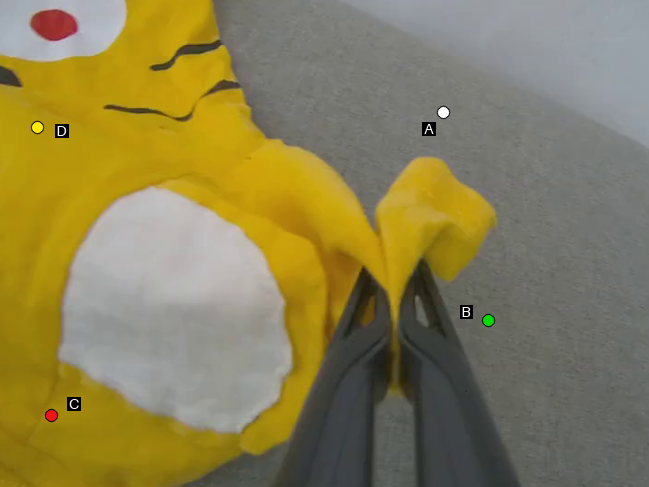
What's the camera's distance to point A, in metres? 0.299 meters
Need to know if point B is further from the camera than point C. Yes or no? Yes
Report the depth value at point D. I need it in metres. 0.150 meters
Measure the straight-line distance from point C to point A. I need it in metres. 0.261 meters
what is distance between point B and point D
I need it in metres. 0.210 meters
